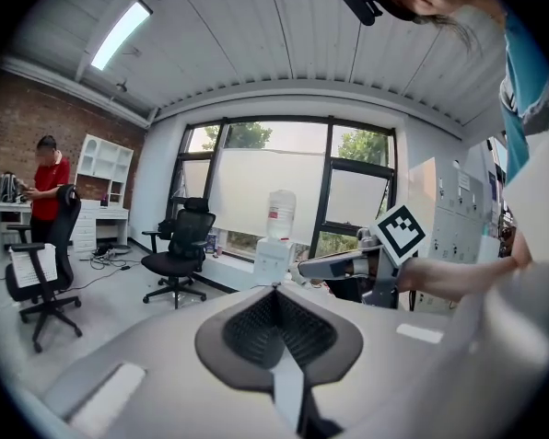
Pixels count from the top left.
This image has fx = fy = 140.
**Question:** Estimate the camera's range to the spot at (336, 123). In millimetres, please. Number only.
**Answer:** 1584

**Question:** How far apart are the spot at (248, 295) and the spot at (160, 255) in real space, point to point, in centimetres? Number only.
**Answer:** 161.9

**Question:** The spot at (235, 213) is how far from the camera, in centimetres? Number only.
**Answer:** 192.1

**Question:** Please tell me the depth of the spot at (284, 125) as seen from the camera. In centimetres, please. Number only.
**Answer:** 177.2

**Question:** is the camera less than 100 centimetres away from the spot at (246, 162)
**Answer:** No.

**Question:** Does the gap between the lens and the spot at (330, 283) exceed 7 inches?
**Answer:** Yes.

